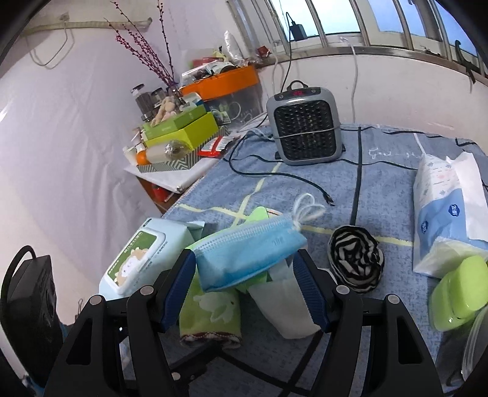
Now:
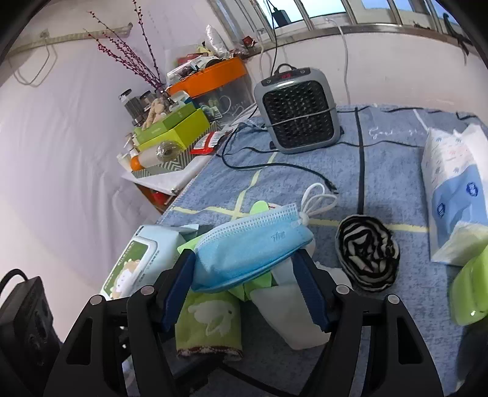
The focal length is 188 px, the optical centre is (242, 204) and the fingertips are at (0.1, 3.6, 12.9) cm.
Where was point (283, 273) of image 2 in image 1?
[279, 271]
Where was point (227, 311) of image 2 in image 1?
[230, 301]
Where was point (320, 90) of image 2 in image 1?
[327, 110]
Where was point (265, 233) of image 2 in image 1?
[266, 238]
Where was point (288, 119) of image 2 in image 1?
[295, 134]
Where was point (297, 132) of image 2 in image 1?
[302, 146]
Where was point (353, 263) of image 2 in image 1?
[342, 266]
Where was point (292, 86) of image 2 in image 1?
[302, 104]
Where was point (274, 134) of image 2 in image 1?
[280, 146]
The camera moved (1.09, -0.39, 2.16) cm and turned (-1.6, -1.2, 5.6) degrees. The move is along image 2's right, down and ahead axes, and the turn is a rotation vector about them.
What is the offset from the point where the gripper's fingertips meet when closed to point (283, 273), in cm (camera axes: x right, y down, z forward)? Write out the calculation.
Same point in image 1: (279, 271)
Lens distortion: too large to triangulate
Estimated depth ≈ 11.7 cm
Right of the camera ≈ 2.7 cm
Down from the camera ≈ 4.6 cm
Offset = (right, down, depth) − fingertips = (2.7, 4.6, 11.7) − (0.1, 3.6, 12.9) = (2.6, 1.0, -1.2) cm
Between the fingers? maybe
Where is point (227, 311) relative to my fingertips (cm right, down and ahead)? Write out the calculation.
Same point in image 1: (230, 301)
Lens distortion: too large to triangulate
Estimated depth ≈ 13.3 cm
Right of the camera ≈ -1.2 cm
Down from the camera ≈ 8.5 cm
Offset = (right, down, depth) − fingertips = (-1.2, 8.5, 13.3) − (0.1, 3.6, 12.9) = (-1.3, 4.9, 0.4) cm
Between the fingers? no
